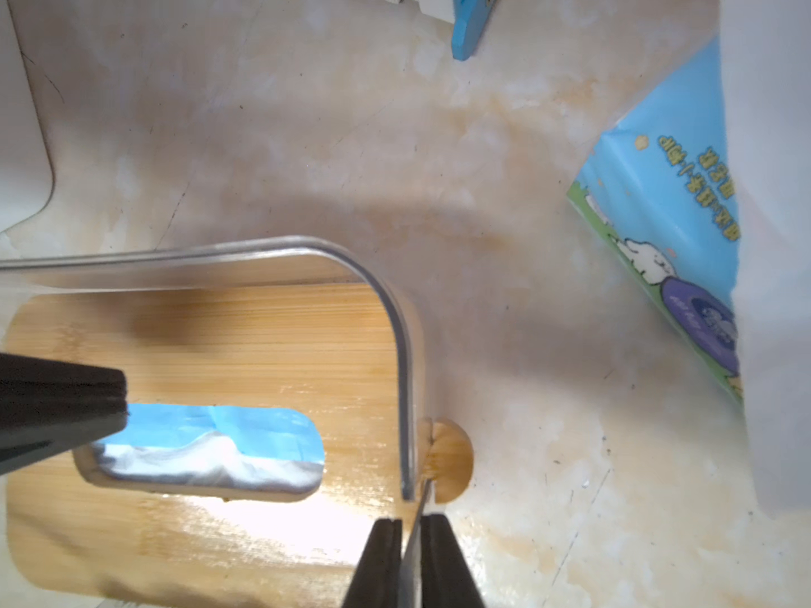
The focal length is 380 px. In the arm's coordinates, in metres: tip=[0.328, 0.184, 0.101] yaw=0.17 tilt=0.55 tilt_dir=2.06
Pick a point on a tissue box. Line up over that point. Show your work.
Tissue box: at (651, 192)
Spot straight below the gripper: (408, 545)
Error right in the picture ≈ 0.071 m
Error up in the picture ≈ 0.093 m
Picture right, in the arm's axes = (cos(yaw), sin(yaw)) = (cos(0.17), sin(0.17)) = (0.986, 0.169)
Picture up, in the arm's axes = (-sin(yaw), cos(yaw)) = (-0.169, 0.986)
Move = error right × picture right + error up × picture up = 0.071 × (0.986, 0.169) + 0.093 × (-0.169, 0.986) = (0.054, 0.104) m
Target = tip + move = (0.328, 0.184) + (0.054, 0.104) = (0.382, 0.288) m
Distance to move = √(0.054² + 0.104²) = 0.117 m
Lined up to begin with (within 0.02 m)? 0.117 ≥ 0.02, so no
